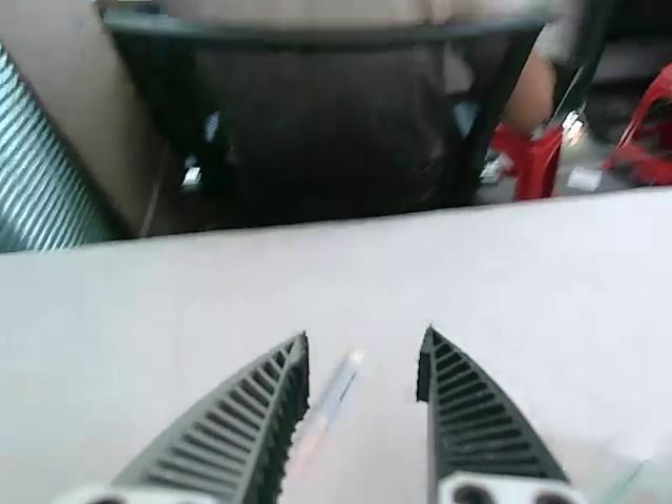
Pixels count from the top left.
[request] Depth reading at the spot at pixel (457, 424), in millimetres?
[reply] Roughly 91 mm from the viewpoint.
[request] Find the distance between the pencil at (331, 404) and the camera. Report lengths in millimetres.
[reply] Depth: 326 mm.
[request] Tell which is farther away: the spot at pixel (665, 440) or the spot at pixel (482, 258).
[reply] The spot at pixel (482, 258) is further.
[request] Depth-wise, which is further back, the spot at pixel (650, 34) or the spot at pixel (587, 396)?
[reply] The spot at pixel (650, 34) is the more distant one.
